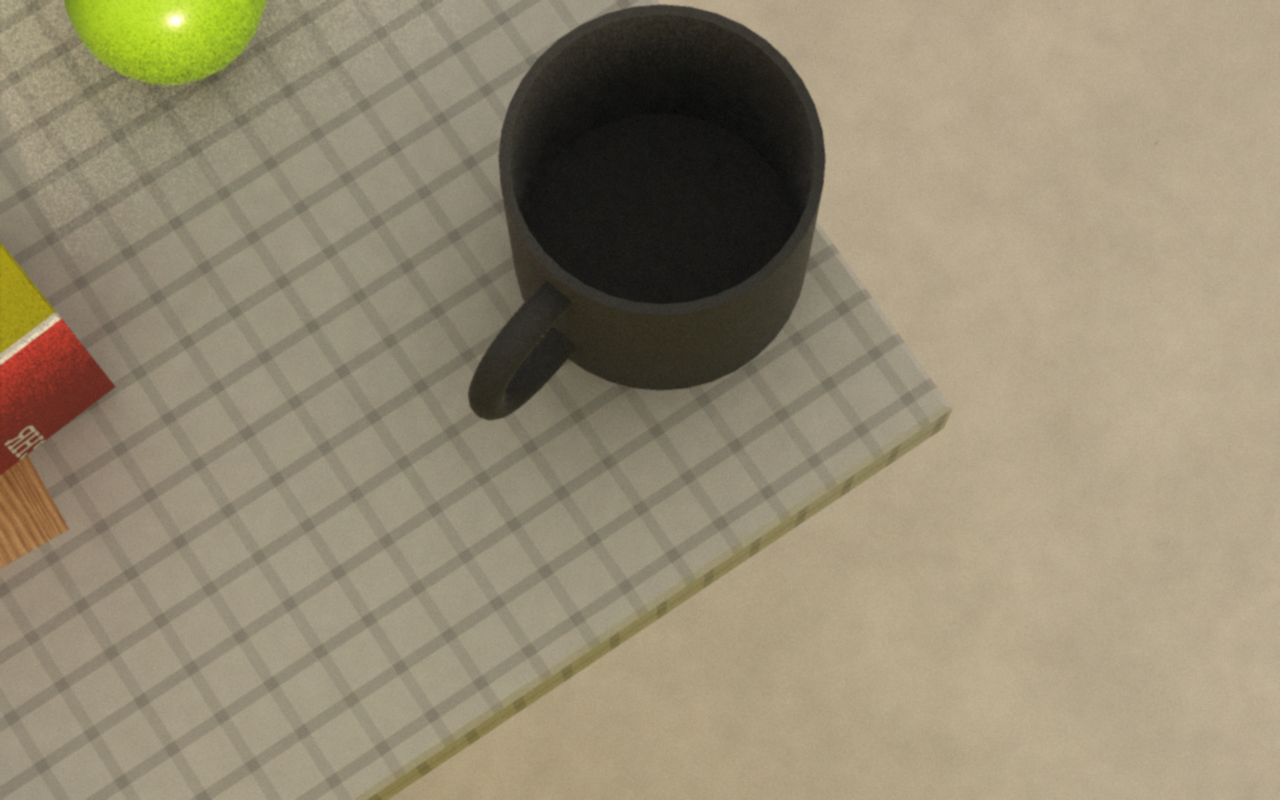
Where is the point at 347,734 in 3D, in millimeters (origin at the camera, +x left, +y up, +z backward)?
(84, -96, -773)

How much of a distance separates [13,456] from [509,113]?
184 millimetres

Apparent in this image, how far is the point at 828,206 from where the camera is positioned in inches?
61.56

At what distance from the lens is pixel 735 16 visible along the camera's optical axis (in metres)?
1.592

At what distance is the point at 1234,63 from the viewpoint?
5.196 ft

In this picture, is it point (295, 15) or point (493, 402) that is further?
point (295, 15)

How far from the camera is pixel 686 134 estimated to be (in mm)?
812

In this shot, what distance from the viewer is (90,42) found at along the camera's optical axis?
2.583ft

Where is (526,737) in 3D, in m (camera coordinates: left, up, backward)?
(0.063, -0.187, -1.490)

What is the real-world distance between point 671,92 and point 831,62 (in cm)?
80.3

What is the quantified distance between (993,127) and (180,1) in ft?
2.862

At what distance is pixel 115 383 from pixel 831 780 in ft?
2.510

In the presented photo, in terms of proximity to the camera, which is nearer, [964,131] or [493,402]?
[493,402]

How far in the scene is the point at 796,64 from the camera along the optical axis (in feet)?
5.199

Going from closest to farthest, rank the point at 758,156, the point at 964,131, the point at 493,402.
the point at 493,402 < the point at 758,156 < the point at 964,131

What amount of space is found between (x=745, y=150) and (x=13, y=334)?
0.227 m

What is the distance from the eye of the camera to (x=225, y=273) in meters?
0.806

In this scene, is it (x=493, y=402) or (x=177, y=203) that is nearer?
(x=493, y=402)

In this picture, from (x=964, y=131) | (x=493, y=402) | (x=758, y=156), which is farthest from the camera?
(x=964, y=131)

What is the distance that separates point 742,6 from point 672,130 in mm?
797

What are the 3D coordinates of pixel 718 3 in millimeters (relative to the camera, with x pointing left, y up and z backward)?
(-47, 235, -1594)

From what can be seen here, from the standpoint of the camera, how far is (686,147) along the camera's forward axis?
0.811 metres

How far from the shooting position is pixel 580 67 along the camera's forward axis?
2.483ft
